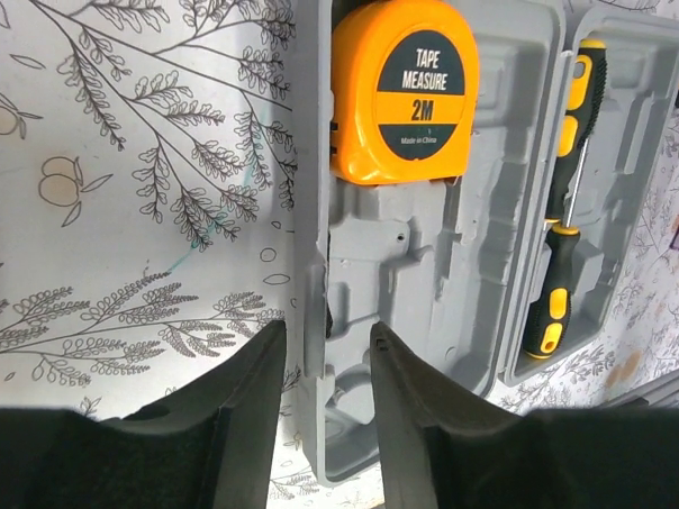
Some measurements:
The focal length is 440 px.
Input: From the viewpoint of someone facing the lens, which side is the black-and-yellow screwdriver at (x=550, y=314) on when compared to the tape measure at (x=405, y=61), right or left?
Output: left
Input: In image terms, which way, left or right, should the gripper shift to go from the black-and-yellow screwdriver at (x=550, y=314) over to the tape measure at (x=405, y=61)?
Output: left
Input: With only the camera's flash as light, would the black-and-yellow screwdriver at (x=550, y=314) receive less flash light than the tape measure at (x=405, y=61)?
Output: yes
Input: Working up from the photo's lower edge, would the black-and-yellow screwdriver at (x=550, y=314) be met sooner than the tape measure at (x=405, y=61)?
Output: yes
